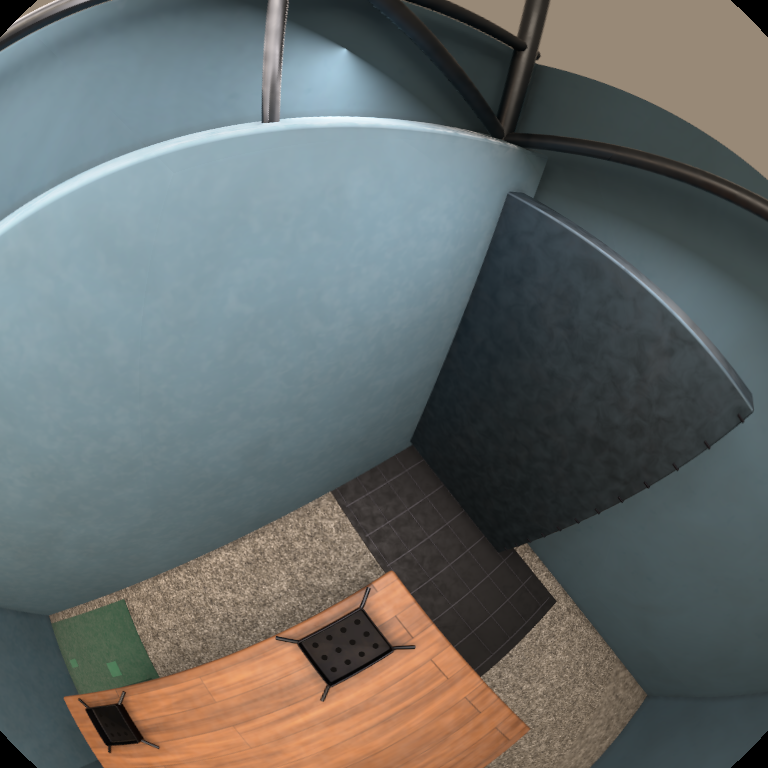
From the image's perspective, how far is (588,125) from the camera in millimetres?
601

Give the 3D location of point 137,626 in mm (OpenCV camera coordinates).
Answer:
(-1498, 1474, 1047)

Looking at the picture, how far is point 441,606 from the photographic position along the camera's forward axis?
147.2 centimetres

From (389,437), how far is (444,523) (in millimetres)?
679

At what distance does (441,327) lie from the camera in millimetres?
1148

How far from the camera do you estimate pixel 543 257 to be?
781 mm

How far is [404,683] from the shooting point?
28.00 inches

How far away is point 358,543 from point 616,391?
1.554 m

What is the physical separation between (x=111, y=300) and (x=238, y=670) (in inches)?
45.29

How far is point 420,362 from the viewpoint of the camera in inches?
49.58

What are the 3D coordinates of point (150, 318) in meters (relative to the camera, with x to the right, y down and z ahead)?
(-0.436, -0.122, 0.460)

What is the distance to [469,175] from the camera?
649 millimetres

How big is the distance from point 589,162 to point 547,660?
258.4cm

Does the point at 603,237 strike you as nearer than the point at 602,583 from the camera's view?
Yes

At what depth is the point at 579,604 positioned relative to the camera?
4.724 feet

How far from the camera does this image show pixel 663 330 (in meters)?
0.551

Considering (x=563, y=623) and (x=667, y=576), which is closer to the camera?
(x=667, y=576)

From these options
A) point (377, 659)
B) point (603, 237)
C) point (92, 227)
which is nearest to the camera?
point (92, 227)

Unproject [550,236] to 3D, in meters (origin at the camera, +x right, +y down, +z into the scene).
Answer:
(0.472, -0.418, 0.729)

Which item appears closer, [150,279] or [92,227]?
[92,227]

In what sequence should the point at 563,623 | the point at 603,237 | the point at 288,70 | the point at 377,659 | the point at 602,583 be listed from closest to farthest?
1. the point at 288,70
2. the point at 377,659
3. the point at 603,237
4. the point at 602,583
5. the point at 563,623

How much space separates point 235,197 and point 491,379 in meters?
1.061

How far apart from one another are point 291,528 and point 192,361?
1415mm
